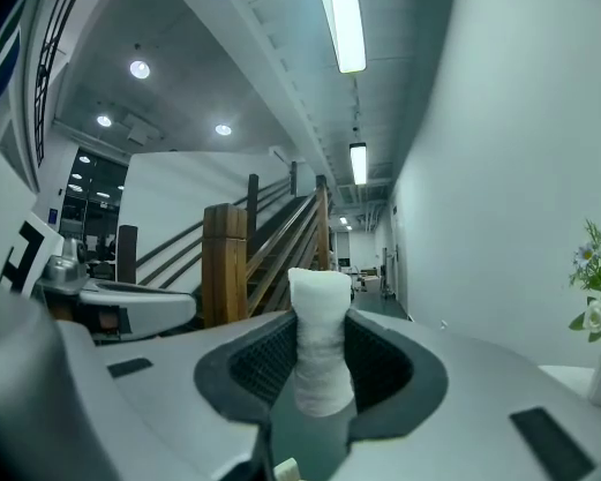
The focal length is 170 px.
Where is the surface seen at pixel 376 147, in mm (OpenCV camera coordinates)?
(1095, -1368, 2191)

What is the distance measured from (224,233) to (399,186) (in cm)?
255.6

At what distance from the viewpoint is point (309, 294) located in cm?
10.2

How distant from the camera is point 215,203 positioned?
2450 millimetres

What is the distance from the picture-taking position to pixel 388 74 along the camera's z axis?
3.407 ft

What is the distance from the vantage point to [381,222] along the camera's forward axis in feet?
13.324

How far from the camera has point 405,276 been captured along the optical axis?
237.1 centimetres

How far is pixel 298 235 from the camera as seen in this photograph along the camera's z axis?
1665mm

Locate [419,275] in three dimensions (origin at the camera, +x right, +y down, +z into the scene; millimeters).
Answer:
(1335, 415, 1708)

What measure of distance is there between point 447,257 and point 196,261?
264.9 cm

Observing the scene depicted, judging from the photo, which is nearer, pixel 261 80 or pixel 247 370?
pixel 247 370

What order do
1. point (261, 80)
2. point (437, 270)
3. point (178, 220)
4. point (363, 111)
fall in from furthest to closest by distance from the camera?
point (178, 220) > point (363, 111) > point (437, 270) > point (261, 80)

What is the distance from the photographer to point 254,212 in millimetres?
3244

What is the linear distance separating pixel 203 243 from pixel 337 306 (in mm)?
825

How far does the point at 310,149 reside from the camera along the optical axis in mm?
2073

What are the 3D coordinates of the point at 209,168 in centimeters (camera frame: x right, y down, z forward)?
(-135.2, -102.0, 231.9)

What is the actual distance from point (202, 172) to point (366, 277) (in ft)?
13.819

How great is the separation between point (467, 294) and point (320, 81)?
80.20 inches

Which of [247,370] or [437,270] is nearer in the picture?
[247,370]

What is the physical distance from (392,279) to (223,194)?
3567 mm

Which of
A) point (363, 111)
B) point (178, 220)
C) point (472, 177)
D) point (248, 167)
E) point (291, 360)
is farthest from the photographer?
point (248, 167)

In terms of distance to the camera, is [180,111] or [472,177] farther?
[180,111]

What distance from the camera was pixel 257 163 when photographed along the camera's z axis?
11.317ft
